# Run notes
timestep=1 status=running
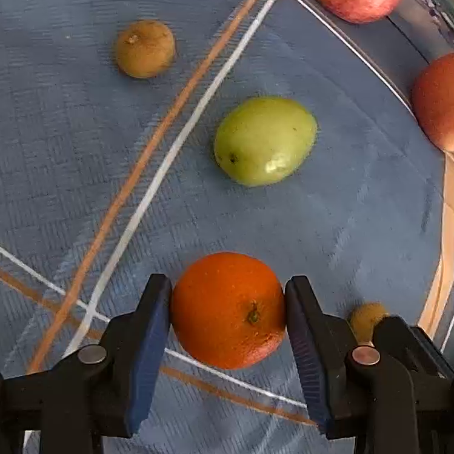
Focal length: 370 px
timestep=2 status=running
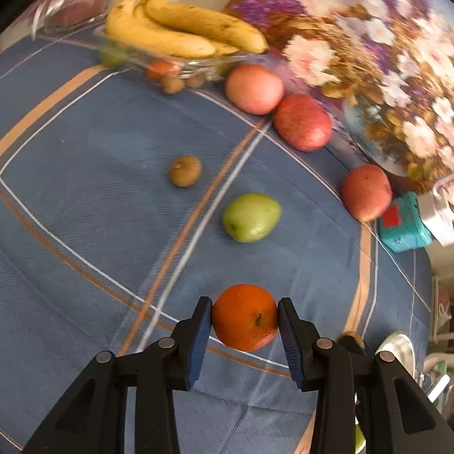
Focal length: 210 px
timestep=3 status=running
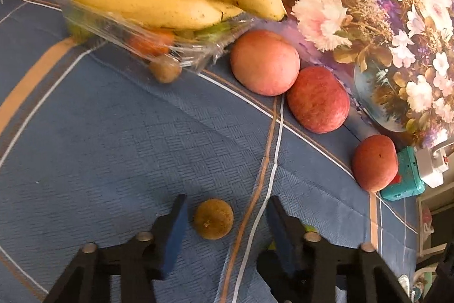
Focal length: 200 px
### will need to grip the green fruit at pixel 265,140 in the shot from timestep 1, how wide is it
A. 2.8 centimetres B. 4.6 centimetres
B

